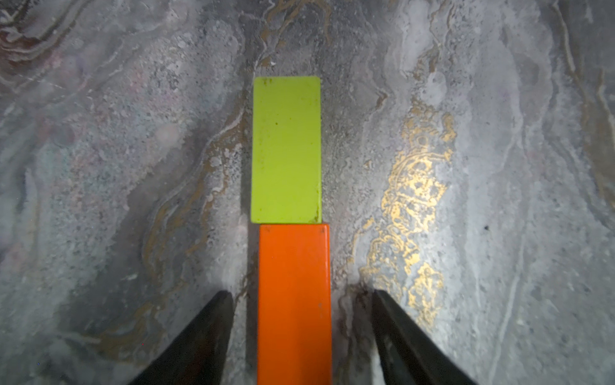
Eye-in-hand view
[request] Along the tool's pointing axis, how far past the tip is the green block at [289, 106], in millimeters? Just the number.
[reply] 32
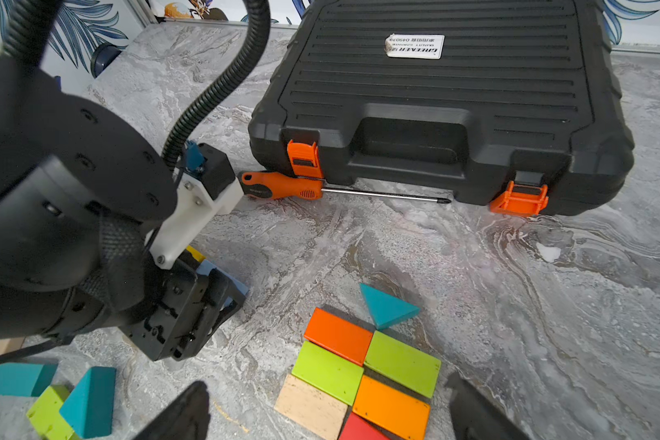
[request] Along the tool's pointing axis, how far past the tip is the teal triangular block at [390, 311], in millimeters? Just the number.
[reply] 131
